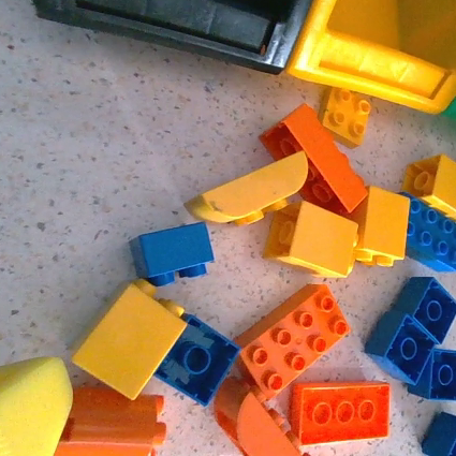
Is the gripper going to be short of the yellow bin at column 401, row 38 even after moving 30 inches in the direction it points? -> No
Q: in the gripper frame, how should the end effector translate to align with the yellow bin (inches)? Number only. Use signs: + is right and up. -> [3.6, 2.3]
Sighting down the gripper, is the orange brick at column 282, row 346 within 2 inches of that line? -> No
What's the straight-line gap from fingertip to the yellow brick at column 124, row 347 (inches)? Number only. -> 4.1
